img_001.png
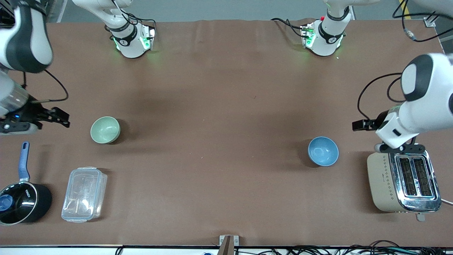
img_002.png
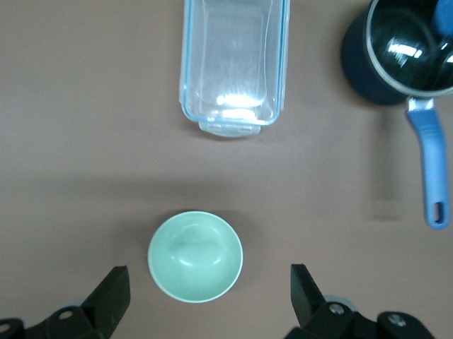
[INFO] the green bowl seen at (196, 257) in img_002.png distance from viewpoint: 438 mm
